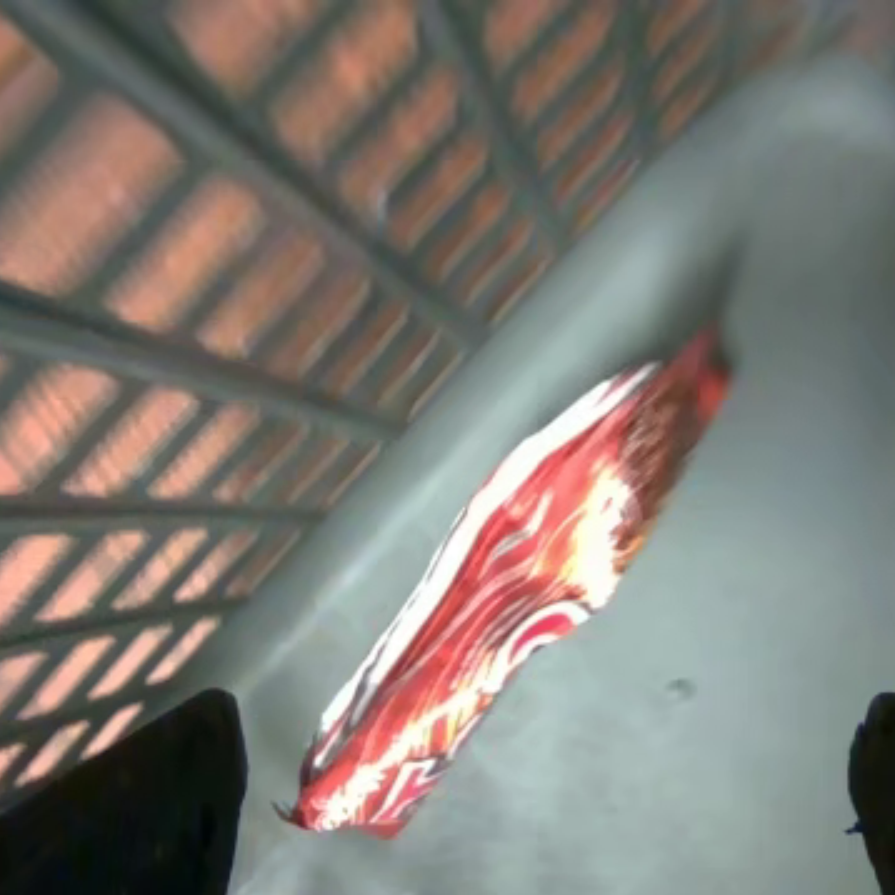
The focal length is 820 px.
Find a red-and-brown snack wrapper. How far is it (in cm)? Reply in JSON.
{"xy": [378, 746], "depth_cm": 24.8}
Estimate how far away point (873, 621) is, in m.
0.241
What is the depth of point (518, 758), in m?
0.254
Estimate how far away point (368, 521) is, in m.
0.264
